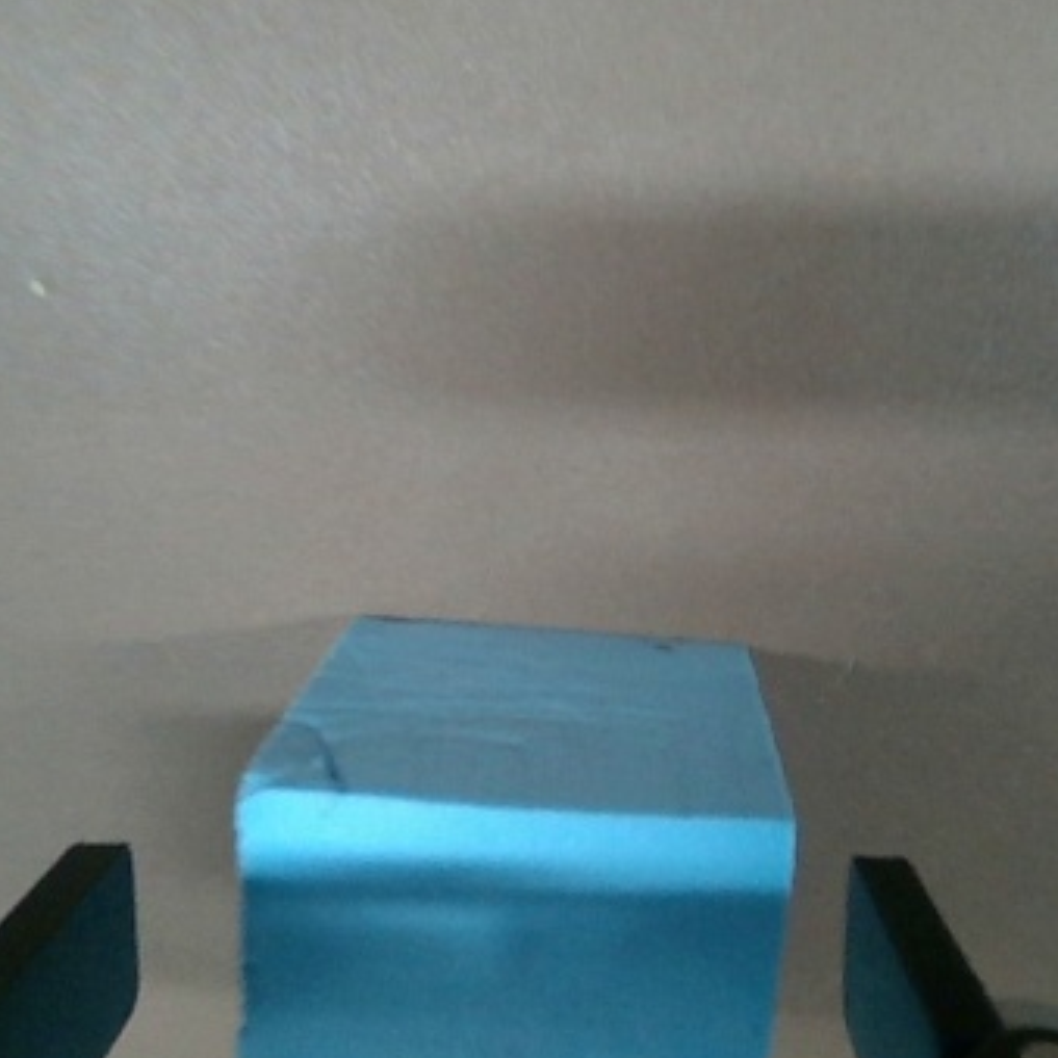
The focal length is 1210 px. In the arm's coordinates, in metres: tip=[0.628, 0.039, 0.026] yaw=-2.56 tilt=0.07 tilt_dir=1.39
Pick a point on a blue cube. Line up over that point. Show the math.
Blue cube: at (510, 937)
Where the gripper would land: (492, 926)
Error right in the picture ~ 0.007 m
Error up in the picture ~ 0.019 m
Picture right, in the arm's axes = (cos(yaw), sin(yaw)) = (cos(-2.56), sin(-2.56)) = (-0.836, -0.549)
Picture up, in the arm's axes = (-sin(yaw), cos(yaw)) = (0.549, -0.836)
Move = error right * picture right + error up * picture up = 0.007 * (-0.836, -0.549) + 0.019 * (0.549, -0.836) = (0.005, -0.020) m
New position = tip + move = (0.628, 0.039) + (0.005, -0.020) = (0.633, 0.019) m
Distance to move = sqrt(0.005**2 + (-0.020)**2) = 0.021 m
Lined up before moving (within 0.02 m)? 0.021 >= 0.02, so no
